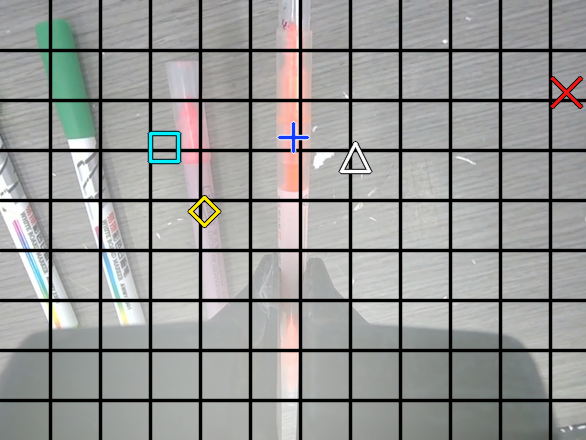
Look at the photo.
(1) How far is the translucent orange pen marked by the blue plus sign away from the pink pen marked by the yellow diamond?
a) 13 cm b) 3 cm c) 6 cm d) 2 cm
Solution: c)
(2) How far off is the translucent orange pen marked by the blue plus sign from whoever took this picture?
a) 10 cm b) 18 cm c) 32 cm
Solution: a)
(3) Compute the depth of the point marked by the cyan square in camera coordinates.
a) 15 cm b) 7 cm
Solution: a)
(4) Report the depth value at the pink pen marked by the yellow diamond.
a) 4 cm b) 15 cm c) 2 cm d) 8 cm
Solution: b)
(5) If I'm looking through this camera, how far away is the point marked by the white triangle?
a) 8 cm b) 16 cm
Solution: b)
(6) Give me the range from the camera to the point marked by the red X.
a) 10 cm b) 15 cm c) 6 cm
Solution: b)
